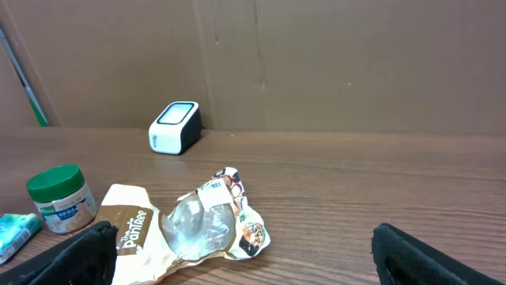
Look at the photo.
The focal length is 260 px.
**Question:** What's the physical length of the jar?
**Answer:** 9.8 cm

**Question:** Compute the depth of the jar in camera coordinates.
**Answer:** 35.2 cm

